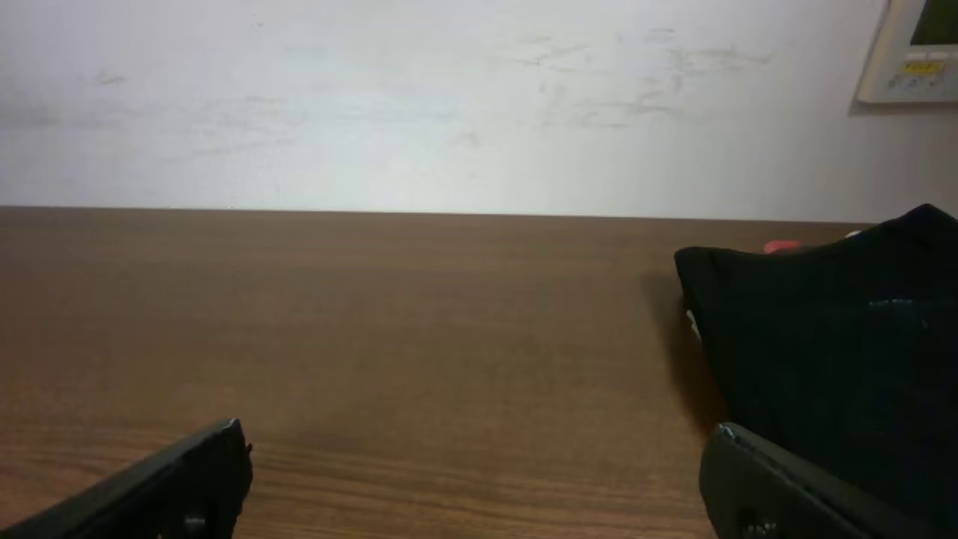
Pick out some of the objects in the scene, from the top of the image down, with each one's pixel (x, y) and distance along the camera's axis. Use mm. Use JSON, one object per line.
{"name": "white wall control panel", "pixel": [915, 54], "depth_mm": 492}
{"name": "black cloth", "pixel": [843, 355], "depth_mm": 331}

